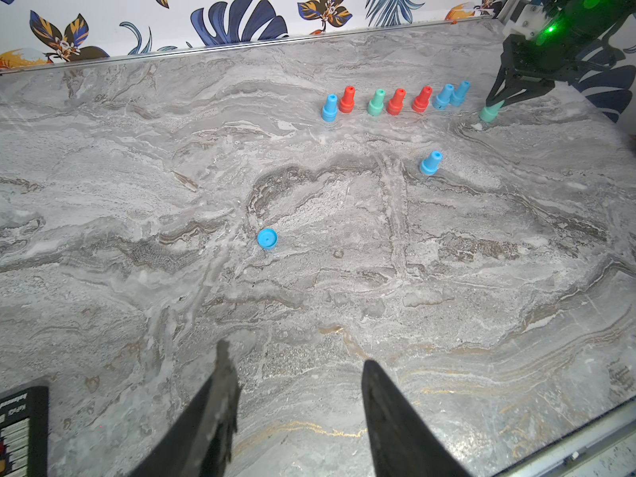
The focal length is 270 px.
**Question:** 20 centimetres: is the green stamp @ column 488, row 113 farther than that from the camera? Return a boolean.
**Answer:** true

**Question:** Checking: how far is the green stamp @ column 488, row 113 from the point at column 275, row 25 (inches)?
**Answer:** 18.3 inches

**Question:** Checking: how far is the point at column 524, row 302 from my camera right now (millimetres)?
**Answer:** 370 millimetres

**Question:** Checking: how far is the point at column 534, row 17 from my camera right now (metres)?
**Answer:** 0.394 metres

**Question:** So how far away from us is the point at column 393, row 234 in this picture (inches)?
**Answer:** 15.2 inches

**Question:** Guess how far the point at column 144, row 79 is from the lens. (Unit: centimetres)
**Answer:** 45.6 centimetres

